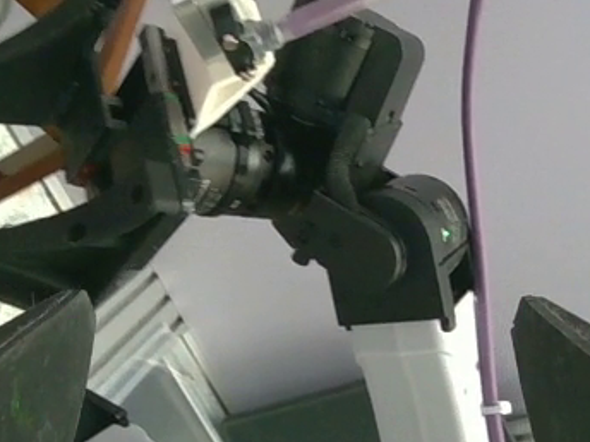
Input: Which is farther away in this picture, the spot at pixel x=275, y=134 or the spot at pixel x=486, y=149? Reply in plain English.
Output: Probably the spot at pixel x=486, y=149.
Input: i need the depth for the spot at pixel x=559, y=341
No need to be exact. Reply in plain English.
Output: Somewhere near 5 inches.
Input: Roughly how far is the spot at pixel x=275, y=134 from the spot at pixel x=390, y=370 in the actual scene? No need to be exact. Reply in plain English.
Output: ~5 inches
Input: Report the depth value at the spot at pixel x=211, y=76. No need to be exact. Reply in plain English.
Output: Roughly 11 inches.
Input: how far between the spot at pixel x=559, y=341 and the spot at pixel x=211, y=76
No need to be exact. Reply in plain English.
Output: About 8 inches, straight-line.
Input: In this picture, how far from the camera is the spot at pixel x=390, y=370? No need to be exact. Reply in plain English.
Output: 14 inches, roughly.
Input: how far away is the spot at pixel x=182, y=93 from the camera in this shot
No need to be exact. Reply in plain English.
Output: Maybe 12 inches.
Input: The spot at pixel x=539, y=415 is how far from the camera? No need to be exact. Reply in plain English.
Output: Looks like 5 inches.
